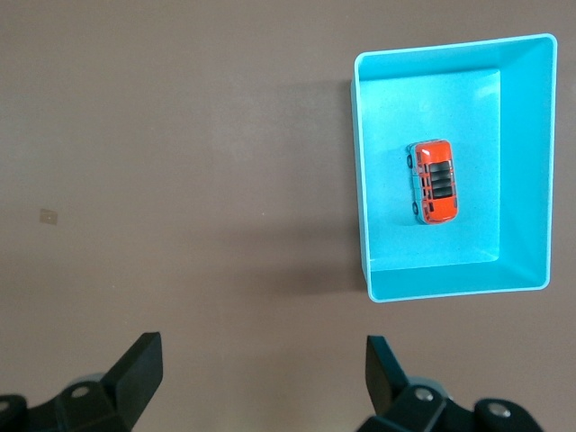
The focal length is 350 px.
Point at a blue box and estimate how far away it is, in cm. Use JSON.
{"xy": [481, 96], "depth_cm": 51.8}
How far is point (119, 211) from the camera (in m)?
0.56
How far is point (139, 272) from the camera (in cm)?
57.4
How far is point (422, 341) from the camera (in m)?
0.58
